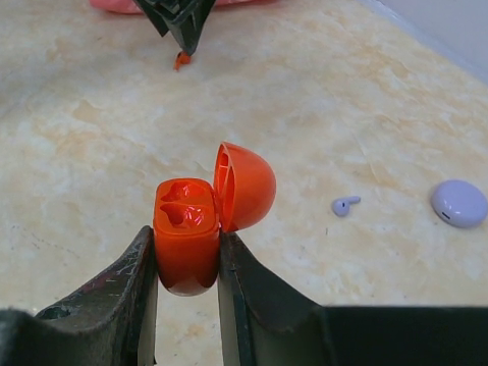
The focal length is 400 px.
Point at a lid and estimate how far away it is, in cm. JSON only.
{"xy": [246, 180], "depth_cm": 11.7}
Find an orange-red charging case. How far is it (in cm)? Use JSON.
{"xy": [194, 209], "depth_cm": 12.7}
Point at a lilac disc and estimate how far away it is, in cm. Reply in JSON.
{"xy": [458, 201], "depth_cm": 37.6}
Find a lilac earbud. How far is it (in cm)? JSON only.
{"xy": [340, 206], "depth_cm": 37.5}
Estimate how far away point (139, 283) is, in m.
0.095
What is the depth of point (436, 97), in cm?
49.4
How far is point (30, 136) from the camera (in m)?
0.411
